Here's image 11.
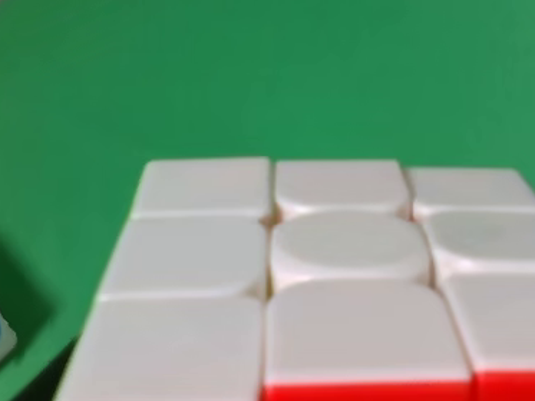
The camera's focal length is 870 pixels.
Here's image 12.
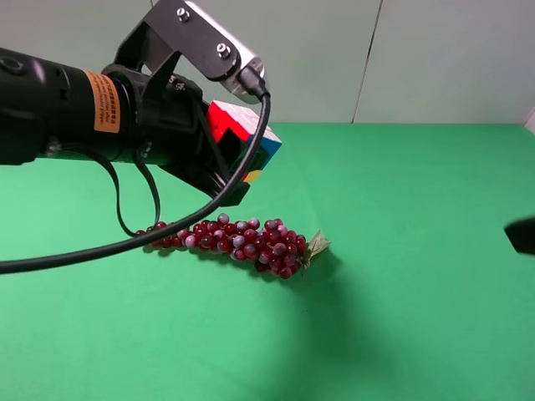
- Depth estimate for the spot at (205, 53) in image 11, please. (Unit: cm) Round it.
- approximately 45 centimeters
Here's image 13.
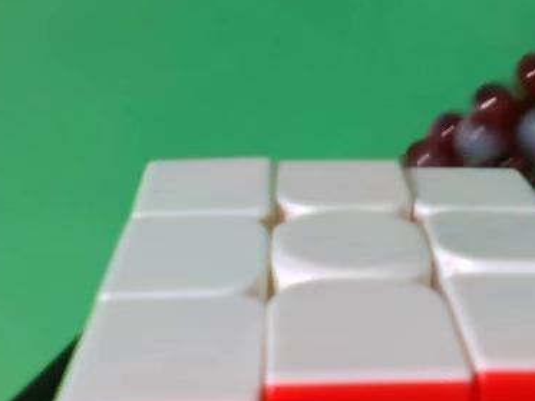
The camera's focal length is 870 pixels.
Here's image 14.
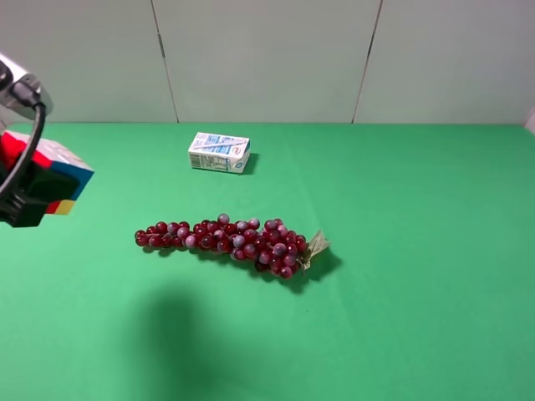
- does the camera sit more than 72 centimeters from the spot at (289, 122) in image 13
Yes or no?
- no
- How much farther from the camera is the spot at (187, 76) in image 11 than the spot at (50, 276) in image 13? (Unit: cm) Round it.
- 8 centimeters
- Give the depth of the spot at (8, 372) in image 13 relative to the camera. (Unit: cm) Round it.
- approximately 36 centimeters
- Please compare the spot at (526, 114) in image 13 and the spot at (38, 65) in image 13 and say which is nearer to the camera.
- the spot at (526, 114) in image 13
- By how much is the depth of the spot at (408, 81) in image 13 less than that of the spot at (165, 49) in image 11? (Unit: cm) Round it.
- 10 centimeters
